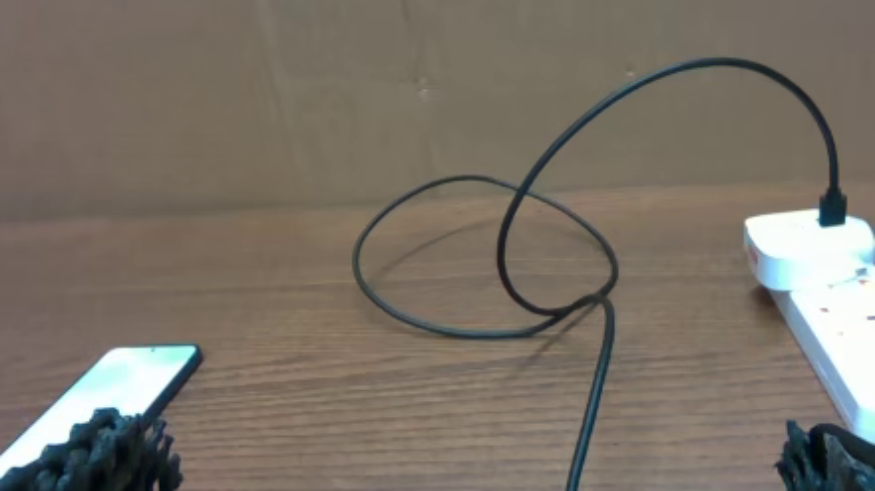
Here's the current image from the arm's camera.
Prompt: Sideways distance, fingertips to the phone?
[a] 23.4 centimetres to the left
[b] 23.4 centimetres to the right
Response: [a]

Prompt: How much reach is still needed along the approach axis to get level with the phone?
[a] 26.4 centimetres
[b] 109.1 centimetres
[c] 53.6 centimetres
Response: [a]

